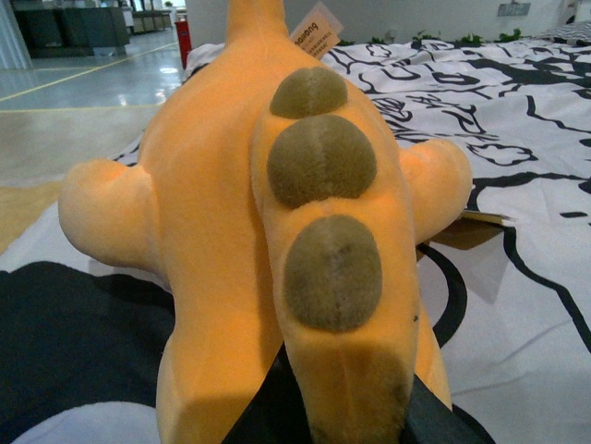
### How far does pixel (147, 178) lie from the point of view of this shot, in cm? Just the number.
12.6

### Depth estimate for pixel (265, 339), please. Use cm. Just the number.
10.2

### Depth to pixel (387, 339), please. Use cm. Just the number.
6.2

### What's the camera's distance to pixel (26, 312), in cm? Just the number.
18.7

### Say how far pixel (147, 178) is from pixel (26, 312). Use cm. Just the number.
12.3

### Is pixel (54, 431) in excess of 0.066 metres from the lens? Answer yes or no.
Yes

